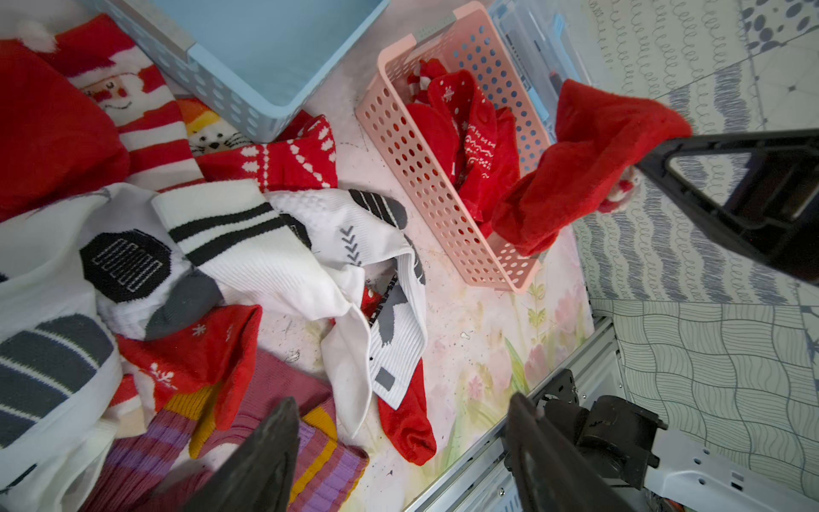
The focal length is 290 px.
Query: The white sock located at (359, 239) sideways from the fingers: how far? Roughly is fine. Don't use digits.
Result: forty-three millimetres to the left
Query: Teleop check: in the wrist view, should I jog up or down to line up with the pink basket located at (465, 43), and how far? Roughly is fine. Don't use digits.
Result: one hundred forty-seven millimetres up
Query: How far laterally do the gripper fingers have to travel to be aligned with the pink basket? Roughly is fine. Don't use digits.
Result: eighty-six millimetres to the right
Query: Please report the distance between the lens and the white sock located at (359, 239). Roughly is fine. Don't use digits.
Result: two hundred eighty-three millimetres
